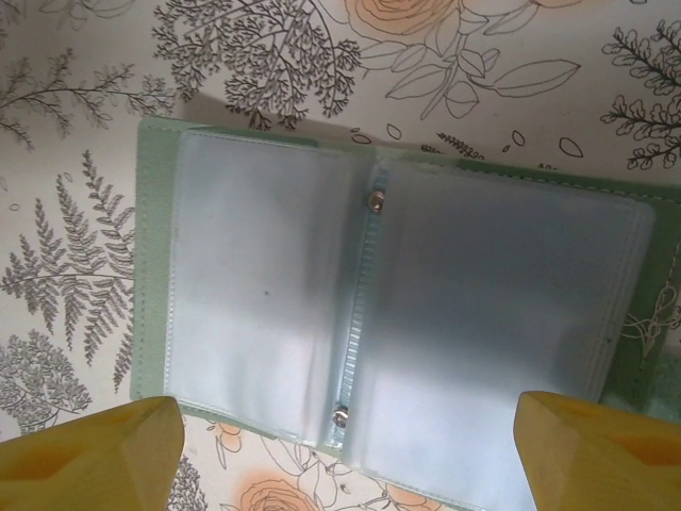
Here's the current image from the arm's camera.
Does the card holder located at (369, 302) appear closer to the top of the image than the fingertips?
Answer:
Yes.
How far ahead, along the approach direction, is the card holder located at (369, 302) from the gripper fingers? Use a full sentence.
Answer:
The forward offset of the card holder located at (369, 302) from the gripper's fingertips along the approach axis is 1.4 in.
